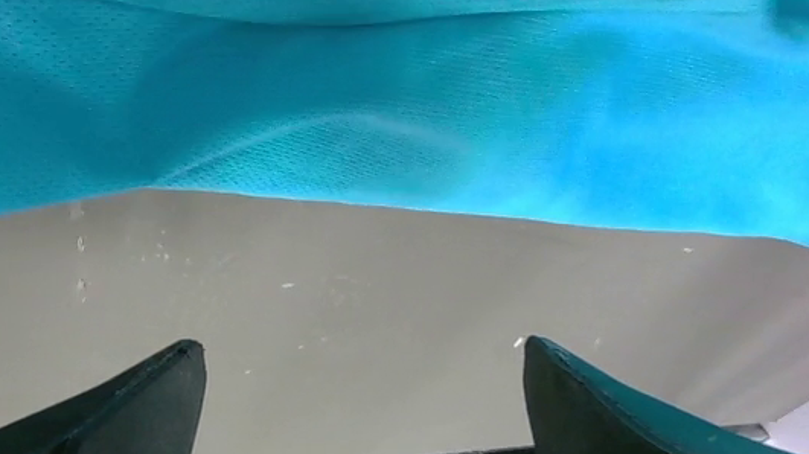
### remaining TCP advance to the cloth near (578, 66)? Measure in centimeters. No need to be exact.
Only counting the approach direction, the cloth near (578, 66) is forward of the fingertip plane by 5 cm.

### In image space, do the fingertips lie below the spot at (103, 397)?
No.

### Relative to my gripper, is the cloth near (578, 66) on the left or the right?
In this image, the cloth near (578, 66) sits on the gripper's right.

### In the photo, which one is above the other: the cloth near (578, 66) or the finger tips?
The cloth near (578, 66) appears above the finger tips in the photo.

